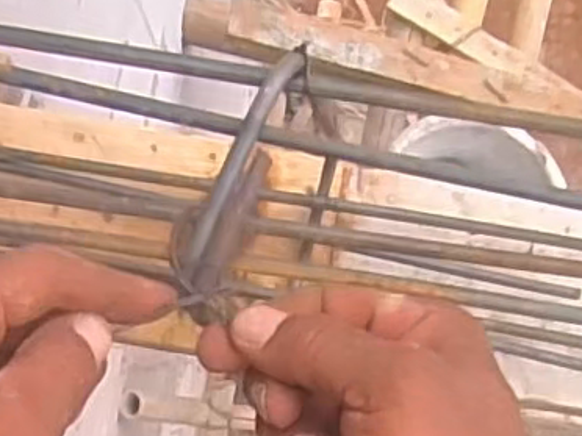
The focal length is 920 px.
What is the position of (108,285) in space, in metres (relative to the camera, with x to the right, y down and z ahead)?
(-0.055, 0.021, 0.282)

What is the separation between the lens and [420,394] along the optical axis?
0.249 m

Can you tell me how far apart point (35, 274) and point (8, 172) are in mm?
245

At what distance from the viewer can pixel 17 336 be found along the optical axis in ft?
0.873

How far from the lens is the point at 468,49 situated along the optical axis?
1.298m

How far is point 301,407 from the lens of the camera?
27.9 cm

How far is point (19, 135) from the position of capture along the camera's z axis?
0.502 meters

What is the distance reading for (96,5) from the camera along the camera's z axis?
87.6 cm

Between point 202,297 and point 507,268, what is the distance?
0.239 metres

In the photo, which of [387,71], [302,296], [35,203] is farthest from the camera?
[387,71]

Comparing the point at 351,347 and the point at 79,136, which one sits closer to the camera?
the point at 351,347

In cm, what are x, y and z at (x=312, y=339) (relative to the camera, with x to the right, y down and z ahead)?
(0.6, 3.6, 26.7)

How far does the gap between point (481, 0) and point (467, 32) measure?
6.3cm

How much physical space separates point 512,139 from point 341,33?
28.5 cm

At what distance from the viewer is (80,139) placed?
1.647 feet

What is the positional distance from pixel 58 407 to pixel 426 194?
0.297 m

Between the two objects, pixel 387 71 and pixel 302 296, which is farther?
pixel 387 71

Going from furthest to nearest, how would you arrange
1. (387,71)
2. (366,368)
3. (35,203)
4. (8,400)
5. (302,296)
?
(387,71) > (35,203) > (302,296) > (366,368) > (8,400)

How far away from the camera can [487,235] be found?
1.628 ft

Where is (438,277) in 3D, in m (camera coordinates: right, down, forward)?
(0.080, 0.032, 0.489)

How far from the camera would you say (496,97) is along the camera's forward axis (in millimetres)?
1268

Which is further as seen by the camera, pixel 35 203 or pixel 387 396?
pixel 35 203

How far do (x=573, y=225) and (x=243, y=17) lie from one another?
33.99 inches
